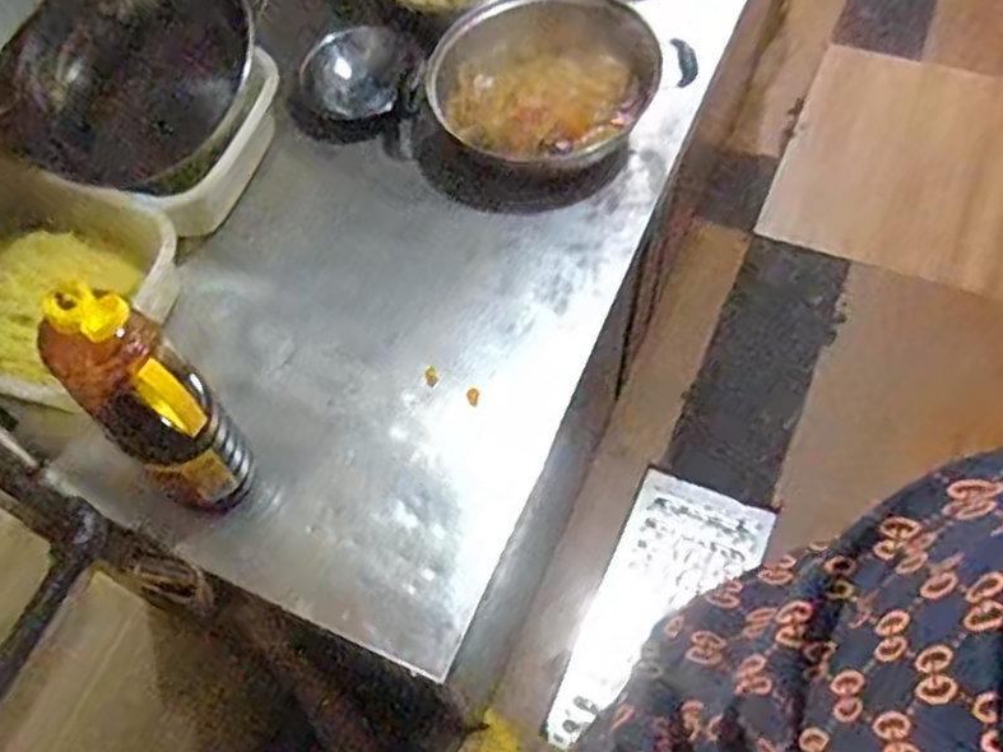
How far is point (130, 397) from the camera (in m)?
0.742
